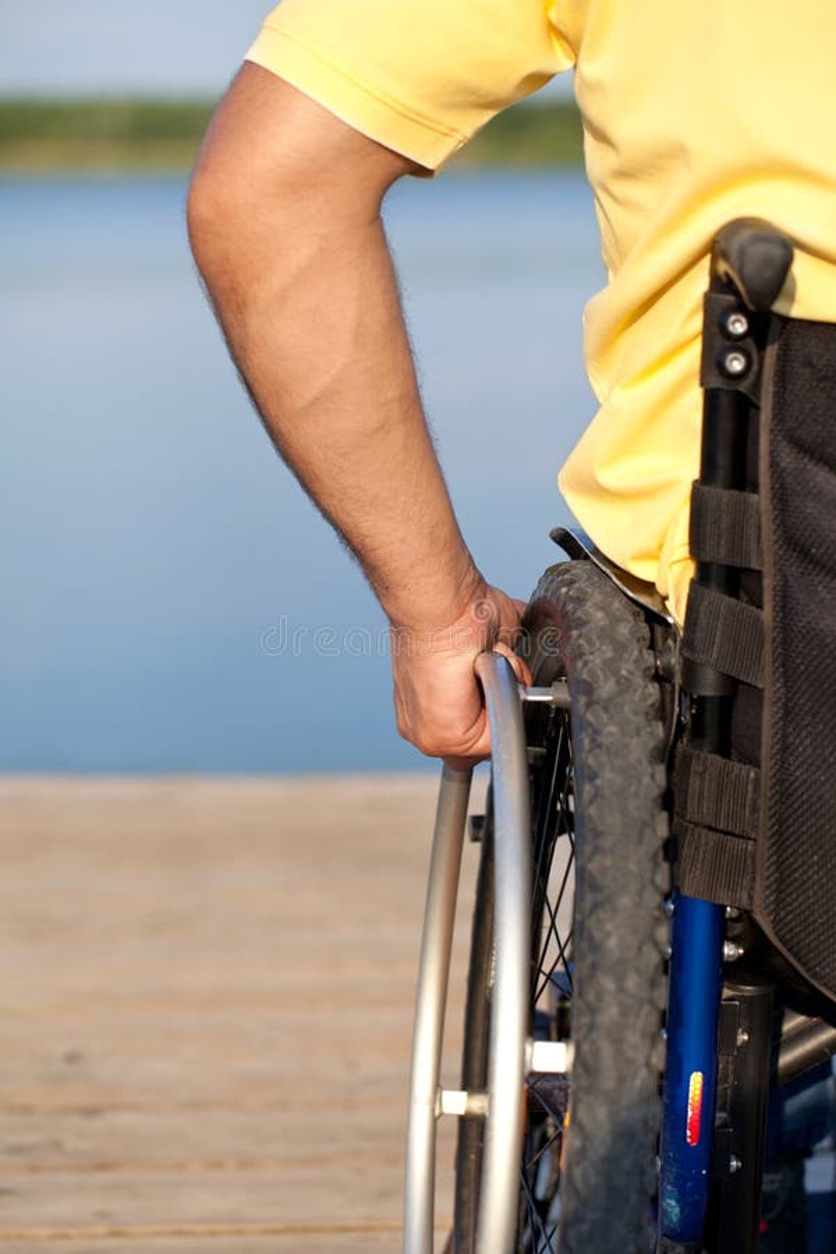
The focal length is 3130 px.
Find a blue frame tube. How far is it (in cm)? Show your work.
Location: (690, 1066)
Edges: (682, 1242), (698, 902)
Size in pixels = sqrt((698 - 682)**2 + (1242 - 902)**2) = 340 px
Actual size ~ 19.8 cm
Depth = focal length * actual size / size in pixels = 3130 * 19.8 / 340 = 182.3 cm
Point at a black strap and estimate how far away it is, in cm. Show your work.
Location: (725, 634)
Edges: (689, 591), (762, 686)
Size in pixels = sqrt((762 - 689)**2 + (686 - 591)**2) = 120 px
Actual size ~ 6.7 cm
Depth = focal length * actual size / size in pixels = 3130 * 6.7 / 120 = 174.8 cm
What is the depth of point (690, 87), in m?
1.69
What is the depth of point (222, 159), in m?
1.80
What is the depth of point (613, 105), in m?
1.74
